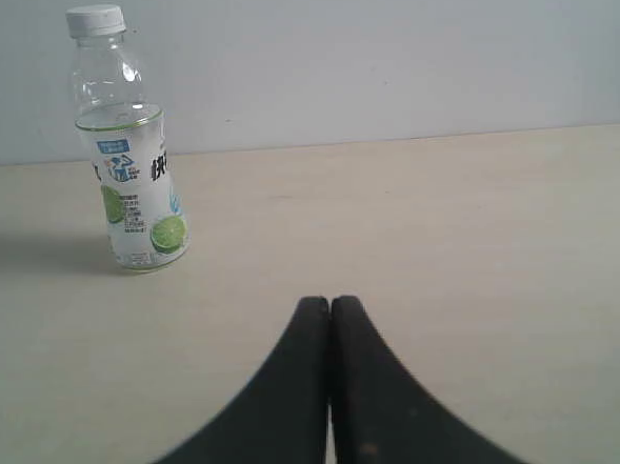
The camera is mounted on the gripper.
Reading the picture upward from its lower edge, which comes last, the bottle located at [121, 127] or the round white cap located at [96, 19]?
the round white cap

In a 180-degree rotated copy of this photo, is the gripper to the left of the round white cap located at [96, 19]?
yes

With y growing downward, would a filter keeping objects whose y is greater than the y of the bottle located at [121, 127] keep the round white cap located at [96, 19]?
no

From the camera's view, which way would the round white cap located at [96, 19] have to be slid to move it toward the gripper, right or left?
right

